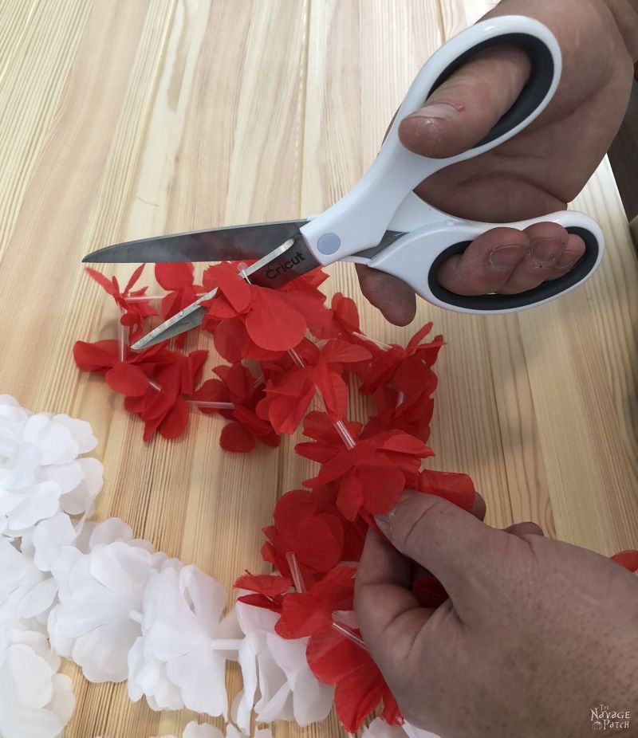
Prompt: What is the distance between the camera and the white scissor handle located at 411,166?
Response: 348 mm

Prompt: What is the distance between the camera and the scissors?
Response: 358 mm

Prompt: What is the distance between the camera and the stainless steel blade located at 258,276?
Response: 375 mm

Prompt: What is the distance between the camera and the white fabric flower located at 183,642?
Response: 366 mm

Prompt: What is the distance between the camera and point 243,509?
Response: 414 mm

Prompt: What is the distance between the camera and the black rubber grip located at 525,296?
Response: 396 mm

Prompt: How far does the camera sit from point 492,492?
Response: 423 mm

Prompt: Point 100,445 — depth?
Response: 424 mm

